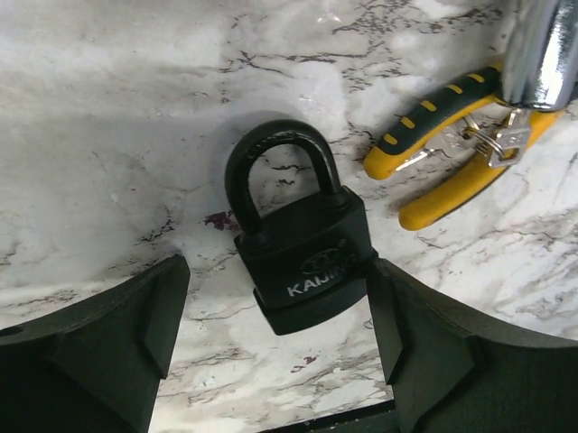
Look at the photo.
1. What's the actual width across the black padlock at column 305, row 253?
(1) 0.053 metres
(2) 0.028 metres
1
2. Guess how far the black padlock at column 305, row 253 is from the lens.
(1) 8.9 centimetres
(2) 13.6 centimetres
2
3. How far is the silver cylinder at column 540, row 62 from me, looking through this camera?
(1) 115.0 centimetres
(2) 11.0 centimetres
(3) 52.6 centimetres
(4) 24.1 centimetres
2
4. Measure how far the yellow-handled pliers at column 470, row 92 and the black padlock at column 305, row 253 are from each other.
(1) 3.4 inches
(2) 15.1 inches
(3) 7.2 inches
1
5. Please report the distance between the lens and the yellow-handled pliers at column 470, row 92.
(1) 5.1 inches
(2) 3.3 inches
1
